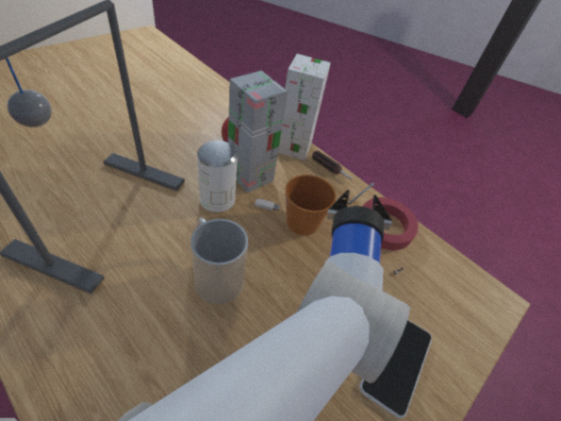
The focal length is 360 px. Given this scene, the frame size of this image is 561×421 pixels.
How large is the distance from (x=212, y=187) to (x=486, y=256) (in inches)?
54.77

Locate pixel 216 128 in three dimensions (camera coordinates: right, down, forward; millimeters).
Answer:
(-148, -190, 841)

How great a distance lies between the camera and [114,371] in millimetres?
480

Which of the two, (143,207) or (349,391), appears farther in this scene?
(143,207)

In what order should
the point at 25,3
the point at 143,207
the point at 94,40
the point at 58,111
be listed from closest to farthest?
the point at 143,207 → the point at 58,111 → the point at 25,3 → the point at 94,40

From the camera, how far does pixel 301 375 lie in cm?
26.7

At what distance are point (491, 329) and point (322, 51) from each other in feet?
8.130

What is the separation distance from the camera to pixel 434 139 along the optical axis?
208.8 centimetres

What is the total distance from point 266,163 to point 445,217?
1270 mm

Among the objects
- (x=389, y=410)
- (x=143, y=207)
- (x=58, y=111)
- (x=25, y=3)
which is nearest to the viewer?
(x=389, y=410)

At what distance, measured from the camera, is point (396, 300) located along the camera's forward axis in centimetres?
42.0

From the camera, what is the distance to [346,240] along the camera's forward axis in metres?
0.477

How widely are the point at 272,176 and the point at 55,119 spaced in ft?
1.612

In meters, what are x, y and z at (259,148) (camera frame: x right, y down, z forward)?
(-0.037, -0.111, 0.649)

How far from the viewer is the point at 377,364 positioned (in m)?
0.385

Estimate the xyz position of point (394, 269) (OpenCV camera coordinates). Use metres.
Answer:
(0.204, 0.105, 0.643)

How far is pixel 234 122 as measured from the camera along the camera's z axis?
64.3 cm

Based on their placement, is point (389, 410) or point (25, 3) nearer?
point (389, 410)

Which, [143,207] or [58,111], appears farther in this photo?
[58,111]

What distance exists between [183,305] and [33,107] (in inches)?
12.67

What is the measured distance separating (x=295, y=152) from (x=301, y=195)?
0.153 m

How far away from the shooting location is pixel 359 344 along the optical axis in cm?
36.2

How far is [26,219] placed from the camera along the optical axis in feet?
1.560
